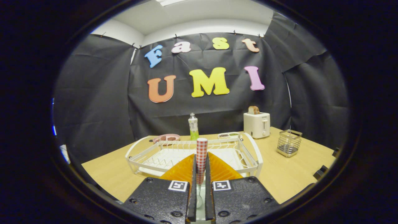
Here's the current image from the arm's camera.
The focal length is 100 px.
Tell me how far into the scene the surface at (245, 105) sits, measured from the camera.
33.9 in
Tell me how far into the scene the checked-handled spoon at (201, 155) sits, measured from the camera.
4.4 in
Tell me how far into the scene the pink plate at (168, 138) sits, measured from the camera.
28.2 in
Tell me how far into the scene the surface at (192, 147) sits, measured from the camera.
20.7 in
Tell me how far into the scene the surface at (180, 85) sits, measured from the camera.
34.8 in
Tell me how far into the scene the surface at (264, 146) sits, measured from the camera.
15.7 in
